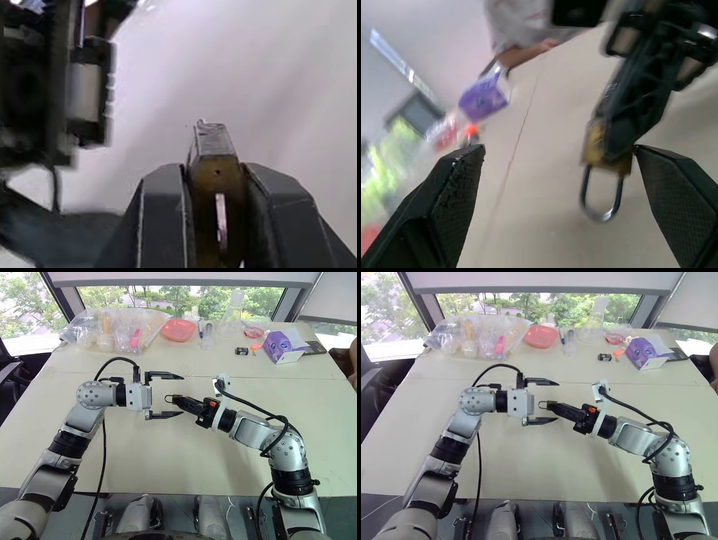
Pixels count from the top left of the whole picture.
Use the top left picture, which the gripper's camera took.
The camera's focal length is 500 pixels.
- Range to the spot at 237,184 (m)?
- Estimated at 0.090 m.
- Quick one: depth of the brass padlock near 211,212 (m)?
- Roughly 0.089 m.
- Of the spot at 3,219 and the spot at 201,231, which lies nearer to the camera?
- That would be the spot at 201,231.
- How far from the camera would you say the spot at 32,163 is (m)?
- Close to 0.157 m.
